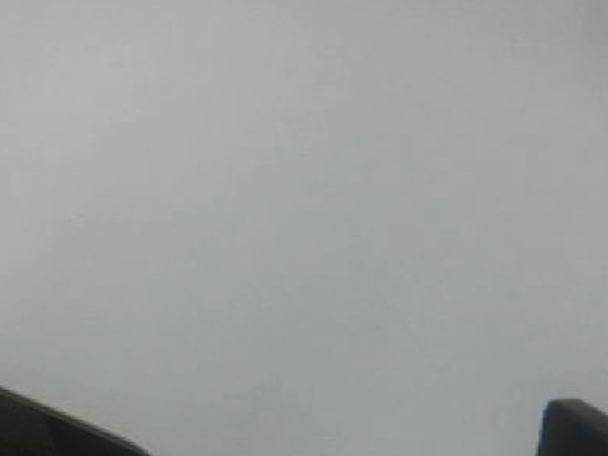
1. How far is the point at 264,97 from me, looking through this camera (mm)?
431 millimetres
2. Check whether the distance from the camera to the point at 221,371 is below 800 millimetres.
yep
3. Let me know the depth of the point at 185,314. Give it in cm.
36.7 centimetres
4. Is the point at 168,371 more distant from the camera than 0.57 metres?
nope
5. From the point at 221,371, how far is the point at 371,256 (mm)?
92 millimetres
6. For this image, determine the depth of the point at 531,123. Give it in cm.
42.6 centimetres
